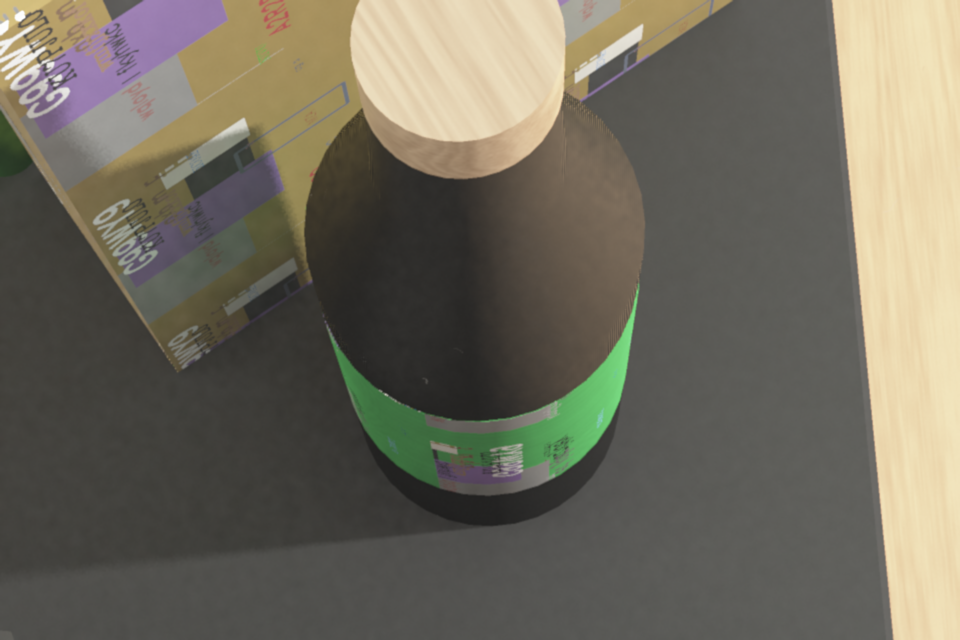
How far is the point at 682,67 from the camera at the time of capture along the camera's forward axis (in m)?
0.589

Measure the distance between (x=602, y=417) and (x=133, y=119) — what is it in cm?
12.9

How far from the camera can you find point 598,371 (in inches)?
17.93

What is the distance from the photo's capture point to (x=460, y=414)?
17.57 inches

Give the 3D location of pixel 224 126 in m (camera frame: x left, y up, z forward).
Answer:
(0.047, 0.036, 0.456)

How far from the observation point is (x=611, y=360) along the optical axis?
0.461m

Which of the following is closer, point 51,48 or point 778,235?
point 51,48

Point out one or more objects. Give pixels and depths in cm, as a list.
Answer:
- bottle [476, 258]: 39.5 cm

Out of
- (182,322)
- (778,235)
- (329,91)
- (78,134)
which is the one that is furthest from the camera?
(778,235)

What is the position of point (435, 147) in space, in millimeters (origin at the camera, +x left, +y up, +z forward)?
(6, 24, 346)

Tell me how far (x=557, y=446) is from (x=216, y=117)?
9.8 centimetres

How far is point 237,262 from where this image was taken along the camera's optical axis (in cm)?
53.0

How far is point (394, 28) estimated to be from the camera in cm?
34.7

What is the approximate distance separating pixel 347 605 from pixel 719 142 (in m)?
0.139

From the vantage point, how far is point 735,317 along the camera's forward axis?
0.573 metres

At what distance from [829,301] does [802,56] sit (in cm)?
6.0

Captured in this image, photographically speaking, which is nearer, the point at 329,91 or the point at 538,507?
the point at 329,91

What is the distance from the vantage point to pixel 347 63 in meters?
0.468
